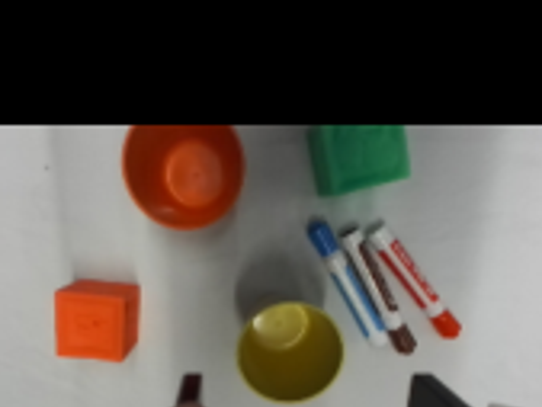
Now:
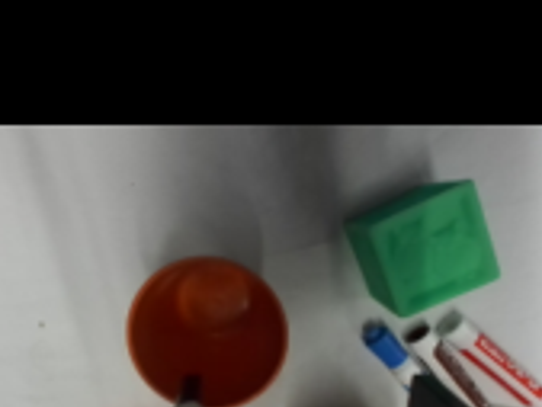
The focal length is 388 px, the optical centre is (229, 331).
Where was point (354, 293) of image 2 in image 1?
[305, 190]
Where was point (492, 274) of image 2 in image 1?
[404, 172]
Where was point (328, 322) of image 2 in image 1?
[282, 211]
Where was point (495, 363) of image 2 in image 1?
[403, 266]
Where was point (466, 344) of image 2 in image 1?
[384, 245]
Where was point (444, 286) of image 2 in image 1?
[368, 176]
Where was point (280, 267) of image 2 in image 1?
[251, 156]
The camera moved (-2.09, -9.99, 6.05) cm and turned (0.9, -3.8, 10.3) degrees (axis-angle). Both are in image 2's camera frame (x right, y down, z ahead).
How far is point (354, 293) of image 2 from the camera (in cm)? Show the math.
Match in image 1: (305, 190)
Lens distortion: small
Corrected for the turn = (305, 190) rotated by (-0.9, 3.8, -10.3) degrees = (305, 181)
Shift in y = 181 - 293 = -112 px
Pixels from centre = 181 - 331 = -150 px
Depth = (focal length * move down - pixels from centre * move ahead) / shift = (388 * (-9.99) - (-150) * 6.05) / (-112) = (-3876.12 - (-907.5)) / (-112) = -2968.62 / (-112) = 26.5 cm
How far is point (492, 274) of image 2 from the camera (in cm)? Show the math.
Match in image 1: (404, 172)
Lens distortion: small
Corrected for the turn = (404, 172) rotated by (-0.9, 3.8, -10.3) degrees = (403, 143)
Shift in y = 143 - 274 = -131 px
Pixels from centre = 143 - 331 = -188 px
Depth = (focal length * move down - pixels from centre * move ahead) / shift = (388 * (-9.99) - (-188) * 6.05) / (-131) = (-3876.12 - (-1137.4)) / (-131) = -2738.72 / (-131) = 20.9 cm
